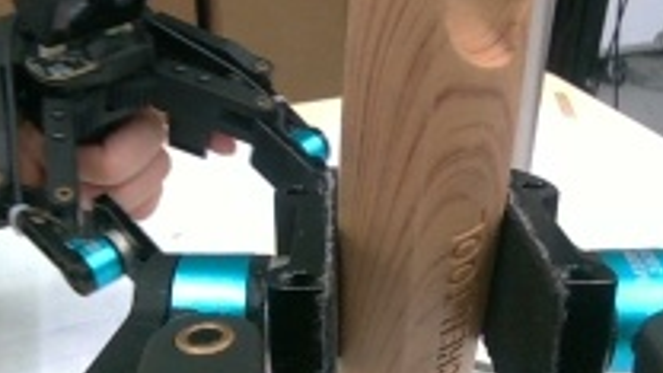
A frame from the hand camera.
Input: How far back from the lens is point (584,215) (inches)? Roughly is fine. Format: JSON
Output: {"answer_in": 19}
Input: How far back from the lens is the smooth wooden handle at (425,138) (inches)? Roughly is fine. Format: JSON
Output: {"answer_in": 3}
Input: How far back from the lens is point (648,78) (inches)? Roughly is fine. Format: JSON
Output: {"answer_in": 99}
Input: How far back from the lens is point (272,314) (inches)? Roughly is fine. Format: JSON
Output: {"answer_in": 3}
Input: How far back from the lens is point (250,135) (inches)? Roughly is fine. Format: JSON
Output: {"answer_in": 11}
